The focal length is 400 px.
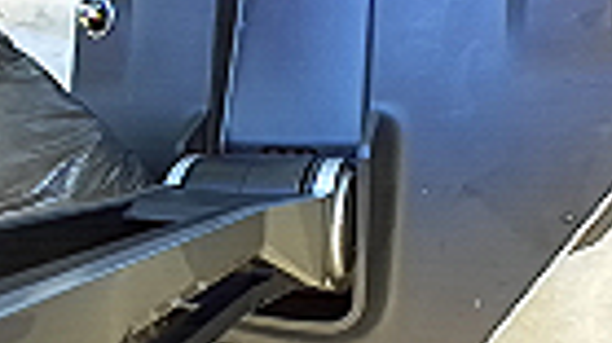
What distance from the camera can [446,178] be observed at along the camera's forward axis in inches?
15.11

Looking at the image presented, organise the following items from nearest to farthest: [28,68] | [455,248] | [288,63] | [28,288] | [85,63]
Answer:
[28,288] < [28,68] < [455,248] < [288,63] < [85,63]

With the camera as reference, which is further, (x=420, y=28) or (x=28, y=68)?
(x=420, y=28)

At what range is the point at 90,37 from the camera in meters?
0.558

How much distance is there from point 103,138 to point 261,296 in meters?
0.187

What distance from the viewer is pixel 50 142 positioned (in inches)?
12.19

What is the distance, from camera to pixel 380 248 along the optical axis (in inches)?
15.50

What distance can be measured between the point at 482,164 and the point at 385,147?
0.307ft

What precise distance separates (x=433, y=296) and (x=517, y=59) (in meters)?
0.241

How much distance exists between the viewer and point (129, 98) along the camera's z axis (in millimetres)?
536

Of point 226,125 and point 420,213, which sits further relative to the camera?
point 226,125

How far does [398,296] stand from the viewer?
386 mm

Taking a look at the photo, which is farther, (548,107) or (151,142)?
(151,142)

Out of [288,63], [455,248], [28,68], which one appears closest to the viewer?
[28,68]

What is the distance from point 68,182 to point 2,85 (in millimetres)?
85

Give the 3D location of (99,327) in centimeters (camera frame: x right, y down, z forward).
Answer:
(-7.6, 5.8, 14.7)

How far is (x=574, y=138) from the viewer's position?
35.6 centimetres

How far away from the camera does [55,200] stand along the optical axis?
288mm

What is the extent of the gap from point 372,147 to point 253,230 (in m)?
0.201

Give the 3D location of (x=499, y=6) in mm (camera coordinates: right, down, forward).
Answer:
(186, -159, 384)

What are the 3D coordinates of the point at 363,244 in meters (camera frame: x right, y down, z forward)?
(0.055, 0.070, 0.380)

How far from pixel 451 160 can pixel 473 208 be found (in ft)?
0.167

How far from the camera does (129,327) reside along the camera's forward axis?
0.523 ft
